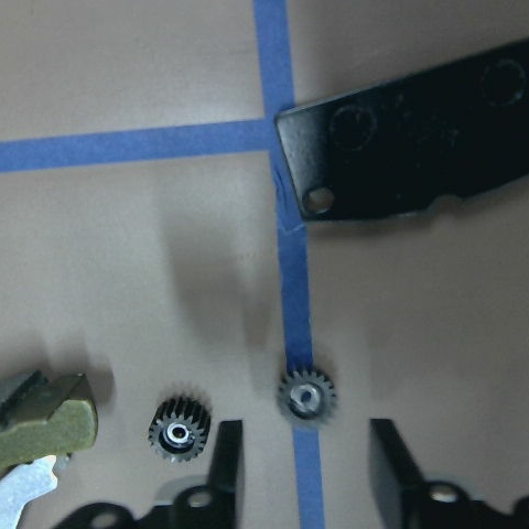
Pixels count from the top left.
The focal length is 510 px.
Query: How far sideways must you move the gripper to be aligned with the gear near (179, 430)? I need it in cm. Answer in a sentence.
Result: Measured left/right from the fingertips, the gear near (179, 430) sits 4.5 centimeters to the left.
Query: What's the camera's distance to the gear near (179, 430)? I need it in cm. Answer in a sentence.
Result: Seen from the camera, the gear near (179, 430) lies at a depth of 19.1 centimeters.
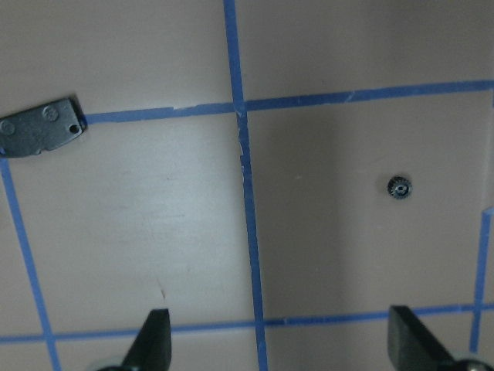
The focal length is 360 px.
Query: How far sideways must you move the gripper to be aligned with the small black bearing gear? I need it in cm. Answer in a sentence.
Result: Measured left/right from the fingertips, the small black bearing gear sits 13.3 centimeters to the right.
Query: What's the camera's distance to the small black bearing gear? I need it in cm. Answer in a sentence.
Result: Seen from the camera, the small black bearing gear lies at a depth of 35.2 centimeters.
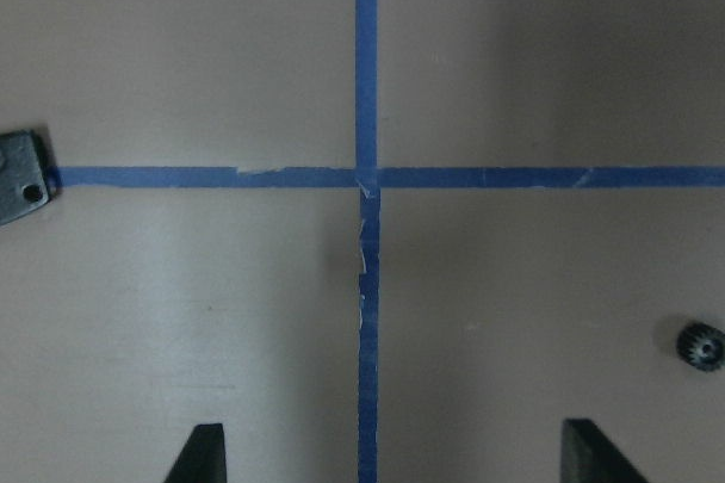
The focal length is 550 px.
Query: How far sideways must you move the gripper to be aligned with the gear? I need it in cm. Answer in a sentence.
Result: Measured left/right from the fingertips, the gear sits 16.1 centimeters to the right.
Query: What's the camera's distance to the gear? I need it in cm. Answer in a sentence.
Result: Seen from the camera, the gear lies at a depth of 27.2 centimeters.
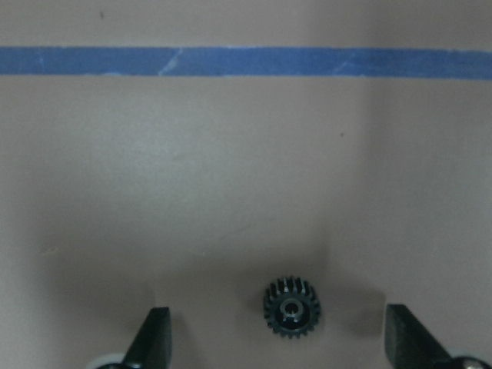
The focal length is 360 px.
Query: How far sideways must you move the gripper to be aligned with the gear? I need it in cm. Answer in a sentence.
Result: Measured left/right from the fingertips, the gear sits 0.4 centimeters to the right.
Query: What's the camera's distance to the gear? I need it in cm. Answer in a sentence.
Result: Seen from the camera, the gear lies at a depth of 13.9 centimeters.
